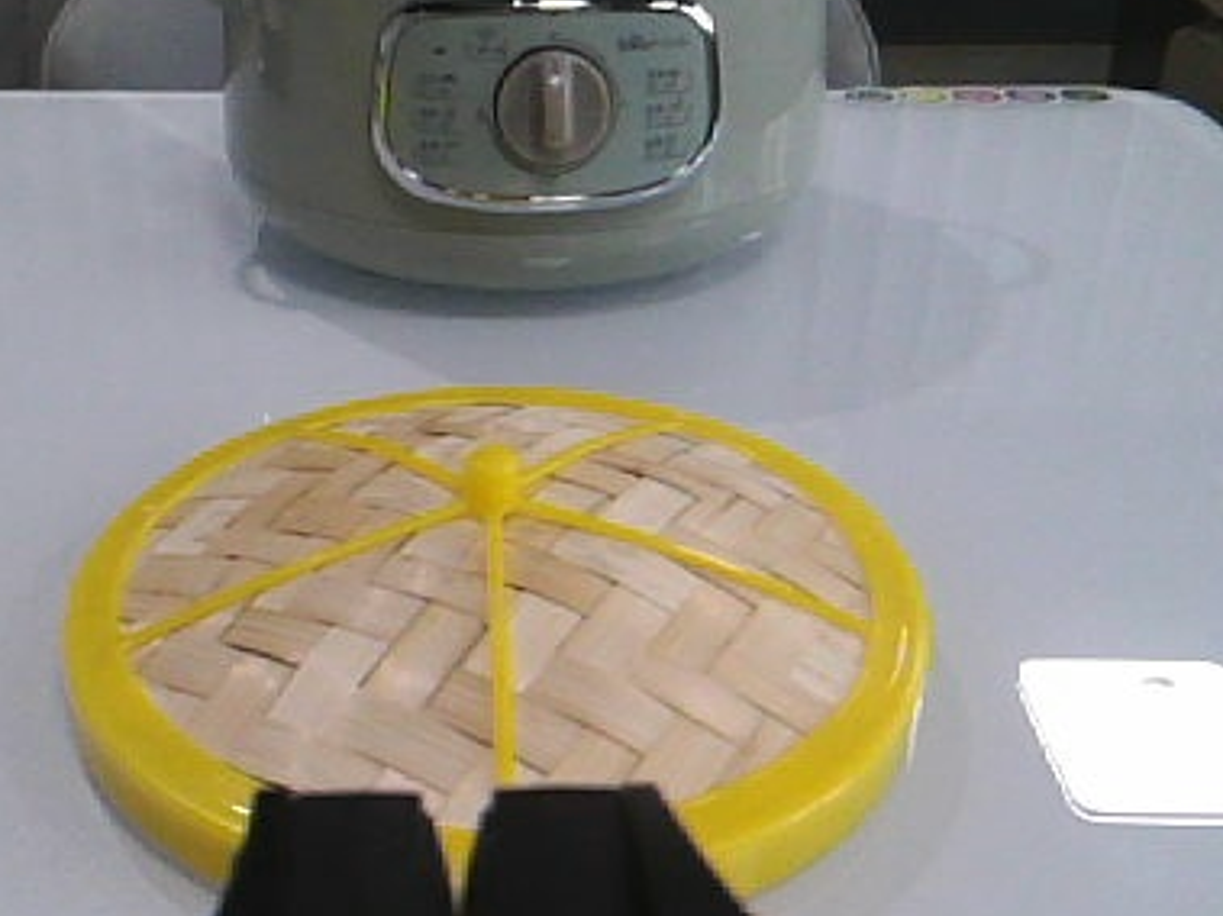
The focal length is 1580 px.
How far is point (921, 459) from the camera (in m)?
0.511
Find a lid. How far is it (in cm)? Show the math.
Position in the image: (456, 595)
Endpoints: (69, 624), (927, 645)
Size in the image = sqrt((927 - 69)^2 + (645 - 624)^2) = 858 px
Actual size: about 21.3 cm
Distance = focal length * actual size / size in the image = 1580 * 21.3 / 858 = 39.2 cm
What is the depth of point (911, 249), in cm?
66.4
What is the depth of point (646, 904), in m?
0.098
